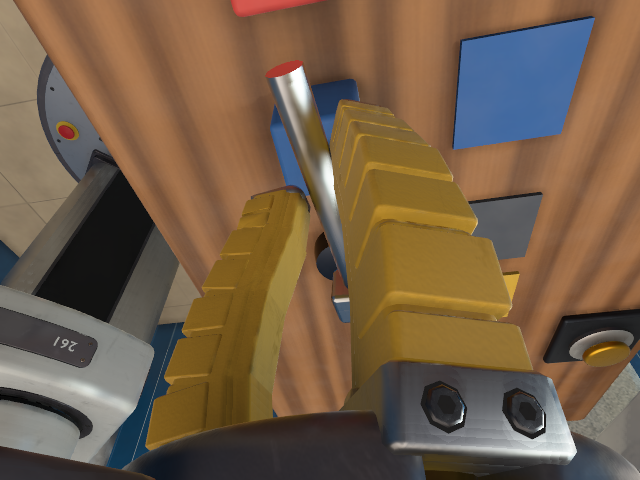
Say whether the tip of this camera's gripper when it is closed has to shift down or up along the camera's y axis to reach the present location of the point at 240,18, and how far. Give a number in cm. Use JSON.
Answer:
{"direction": "up", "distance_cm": 11.3}

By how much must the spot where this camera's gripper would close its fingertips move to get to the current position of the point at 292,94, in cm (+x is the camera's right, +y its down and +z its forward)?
(-1.5, -2.5, -3.0)

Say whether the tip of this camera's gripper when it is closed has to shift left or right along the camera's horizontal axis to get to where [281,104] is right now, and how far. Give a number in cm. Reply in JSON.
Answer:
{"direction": "left", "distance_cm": 1.9}

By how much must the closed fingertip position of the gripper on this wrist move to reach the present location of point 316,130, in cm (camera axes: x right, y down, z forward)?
(-0.9, -1.7, -2.1)

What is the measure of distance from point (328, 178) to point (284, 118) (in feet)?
0.083

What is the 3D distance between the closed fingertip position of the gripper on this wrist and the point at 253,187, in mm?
181

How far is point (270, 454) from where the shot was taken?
0.125ft

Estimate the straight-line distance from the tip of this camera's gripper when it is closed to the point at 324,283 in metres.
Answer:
0.261

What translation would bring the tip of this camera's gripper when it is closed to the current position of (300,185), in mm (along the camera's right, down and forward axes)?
(-20, -18, 104)

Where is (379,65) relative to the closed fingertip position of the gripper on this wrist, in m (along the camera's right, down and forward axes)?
(0.031, -0.094, 0.102)

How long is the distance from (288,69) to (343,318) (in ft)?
0.362

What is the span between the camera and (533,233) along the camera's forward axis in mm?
344

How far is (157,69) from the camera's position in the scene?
0.799 feet

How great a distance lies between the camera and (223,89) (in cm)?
25.3

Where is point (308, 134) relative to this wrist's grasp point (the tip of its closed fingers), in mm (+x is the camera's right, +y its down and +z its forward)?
(-11, -16, -21)

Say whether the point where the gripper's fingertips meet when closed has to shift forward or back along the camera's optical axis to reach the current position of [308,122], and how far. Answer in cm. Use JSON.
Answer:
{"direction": "back", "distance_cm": 2.4}

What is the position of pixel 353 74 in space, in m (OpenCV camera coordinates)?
(0.022, -0.108, 0.246)

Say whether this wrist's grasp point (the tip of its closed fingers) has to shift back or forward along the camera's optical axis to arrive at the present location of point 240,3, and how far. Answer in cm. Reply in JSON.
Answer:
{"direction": "forward", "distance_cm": 3.6}

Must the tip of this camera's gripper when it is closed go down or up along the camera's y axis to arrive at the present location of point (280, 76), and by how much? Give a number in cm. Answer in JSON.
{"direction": "up", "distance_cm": 2.8}
